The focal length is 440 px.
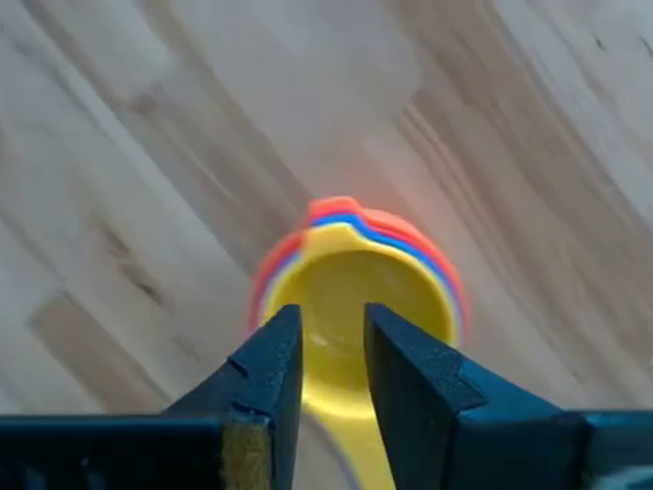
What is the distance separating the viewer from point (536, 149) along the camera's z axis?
20.4 centimetres

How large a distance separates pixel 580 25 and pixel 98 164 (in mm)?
235

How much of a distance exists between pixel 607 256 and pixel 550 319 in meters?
0.04

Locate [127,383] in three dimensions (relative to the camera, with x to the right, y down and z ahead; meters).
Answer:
(-0.120, 0.083, 0.257)

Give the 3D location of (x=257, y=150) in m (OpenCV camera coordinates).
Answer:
(-0.034, -0.047, 0.217)

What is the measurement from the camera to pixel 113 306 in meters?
0.24

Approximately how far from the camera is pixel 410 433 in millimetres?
77

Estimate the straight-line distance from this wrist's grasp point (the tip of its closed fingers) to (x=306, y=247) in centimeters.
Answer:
5.3

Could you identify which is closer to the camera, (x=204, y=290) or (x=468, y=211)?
(x=468, y=211)

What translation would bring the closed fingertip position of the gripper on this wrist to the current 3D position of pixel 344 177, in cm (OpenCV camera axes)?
(0.6, -5.2, 10.6)

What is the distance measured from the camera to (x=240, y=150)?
8.56 inches

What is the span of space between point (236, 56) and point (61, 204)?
0.13m

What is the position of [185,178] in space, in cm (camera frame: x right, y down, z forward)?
(-7.3, -3.4, 22.3)

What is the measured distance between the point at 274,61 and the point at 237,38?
0.068ft

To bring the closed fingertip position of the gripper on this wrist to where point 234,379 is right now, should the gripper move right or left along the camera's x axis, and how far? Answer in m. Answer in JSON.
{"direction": "left", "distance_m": 0.016}

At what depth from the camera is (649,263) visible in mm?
211

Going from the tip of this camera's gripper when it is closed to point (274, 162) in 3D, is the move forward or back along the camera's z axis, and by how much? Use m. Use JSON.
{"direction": "forward", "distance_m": 0.108}

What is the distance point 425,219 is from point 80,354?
8.45 inches

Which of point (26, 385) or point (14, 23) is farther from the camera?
point (26, 385)

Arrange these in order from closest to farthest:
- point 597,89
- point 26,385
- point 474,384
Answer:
point 474,384, point 597,89, point 26,385

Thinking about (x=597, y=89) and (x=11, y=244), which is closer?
(x=597, y=89)

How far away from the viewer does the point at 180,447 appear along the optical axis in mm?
34

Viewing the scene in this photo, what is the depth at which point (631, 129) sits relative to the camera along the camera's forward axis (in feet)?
0.65

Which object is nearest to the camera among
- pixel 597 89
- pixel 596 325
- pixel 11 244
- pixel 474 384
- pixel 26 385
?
pixel 474 384

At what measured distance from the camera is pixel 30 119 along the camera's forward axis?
22.4 centimetres

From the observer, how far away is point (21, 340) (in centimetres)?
25.8

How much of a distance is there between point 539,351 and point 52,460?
234 mm
